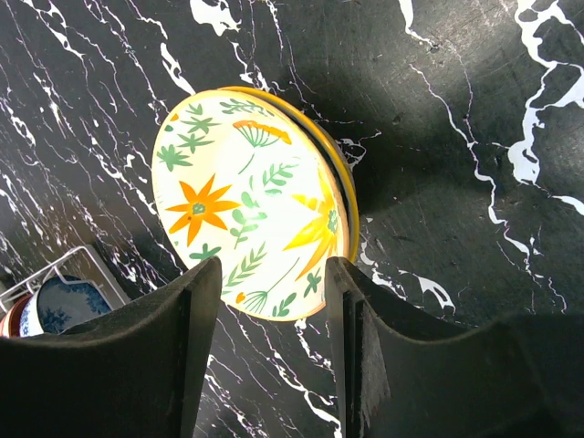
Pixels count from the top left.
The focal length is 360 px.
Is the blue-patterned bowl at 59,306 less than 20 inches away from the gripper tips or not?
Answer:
yes
